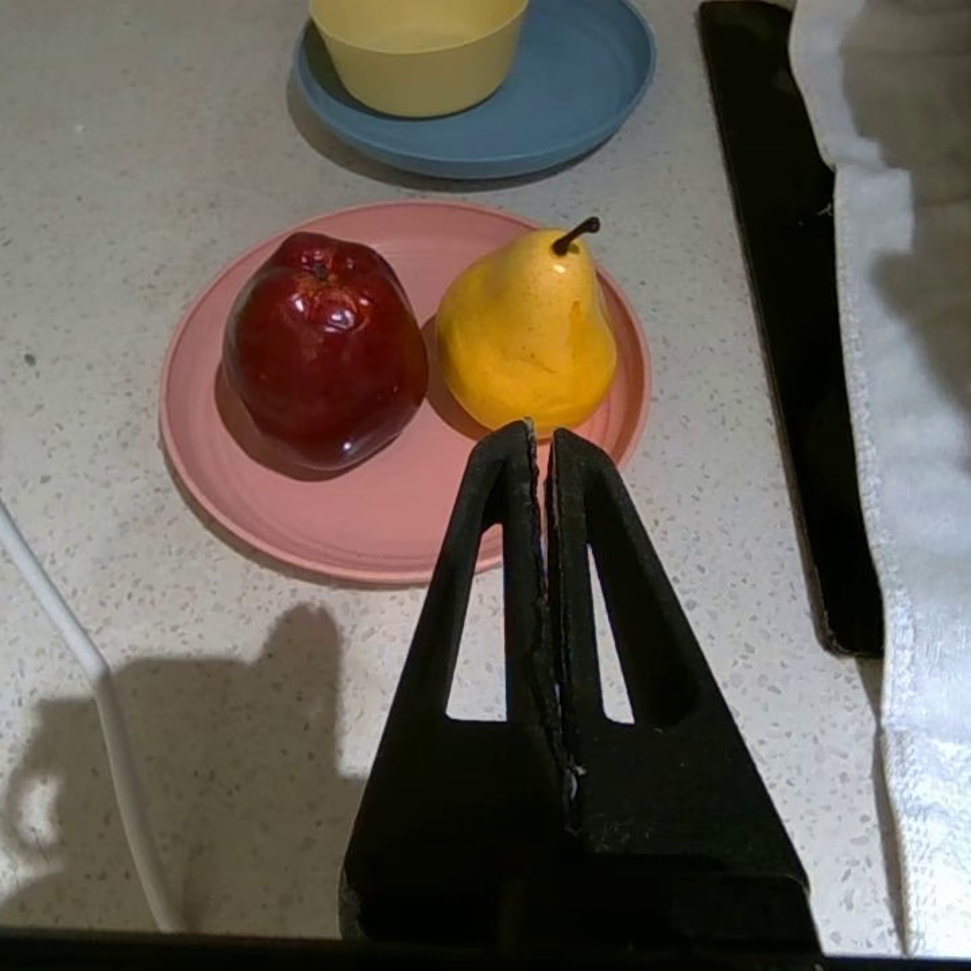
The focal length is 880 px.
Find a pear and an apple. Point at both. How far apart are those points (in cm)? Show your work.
Pear: pixel (523, 328), depth ≈ 31.8 cm
Apple: pixel (325, 366), depth ≈ 30.5 cm
Gap in the image plane ≈ 7.2 cm
Depth gap = 31.8 − 30.5 = 1.3 cm
Distance = √(gap in the image plane² + depth gap²) = √(7.2² + 1.3²) = 7.3 cm
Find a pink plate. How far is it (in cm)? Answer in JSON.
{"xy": [355, 523], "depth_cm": 35.3}
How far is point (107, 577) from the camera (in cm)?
34.6
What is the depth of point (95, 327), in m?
0.418
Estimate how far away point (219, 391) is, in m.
0.379
